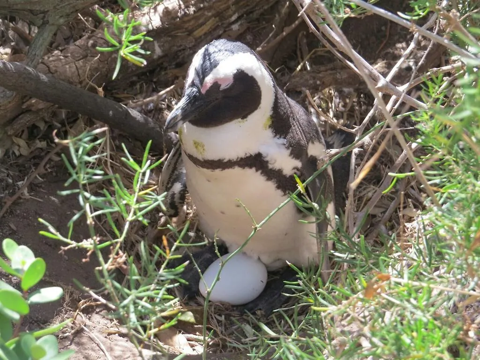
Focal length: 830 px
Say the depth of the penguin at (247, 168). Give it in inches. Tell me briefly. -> Its depth is about 32.5 inches.
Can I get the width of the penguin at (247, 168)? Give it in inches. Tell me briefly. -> About 6.5 inches, judging by the image.
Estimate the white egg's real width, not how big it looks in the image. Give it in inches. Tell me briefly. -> Around 2.2 inches across.
